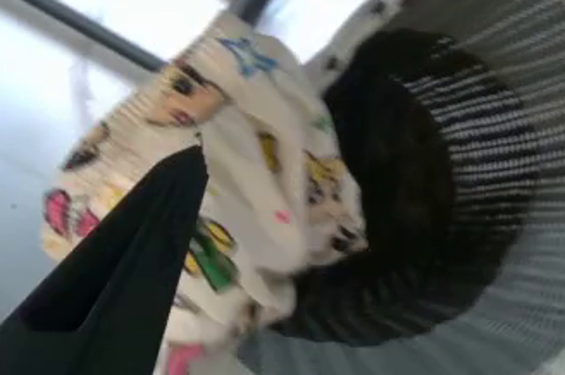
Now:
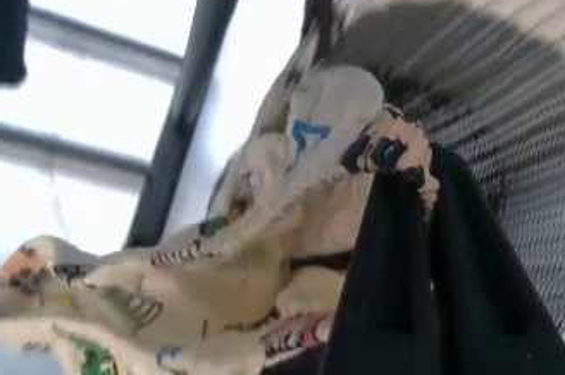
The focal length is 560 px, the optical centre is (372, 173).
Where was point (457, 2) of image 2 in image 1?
out of view
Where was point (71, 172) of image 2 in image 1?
[105, 65]
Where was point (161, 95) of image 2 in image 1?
[212, 9]
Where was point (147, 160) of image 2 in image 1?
hidden
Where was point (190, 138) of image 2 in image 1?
hidden
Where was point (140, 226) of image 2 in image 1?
hidden
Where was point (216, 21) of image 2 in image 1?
out of view
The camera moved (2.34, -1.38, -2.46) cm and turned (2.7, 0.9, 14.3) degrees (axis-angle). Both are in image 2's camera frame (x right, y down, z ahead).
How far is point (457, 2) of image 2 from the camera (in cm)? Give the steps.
In image 1: out of view, so can't triangulate
Depth ≈ 51.8 cm
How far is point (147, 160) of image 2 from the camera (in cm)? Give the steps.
In image 1: hidden, so can't triangulate
Depth ≈ 65.8 cm
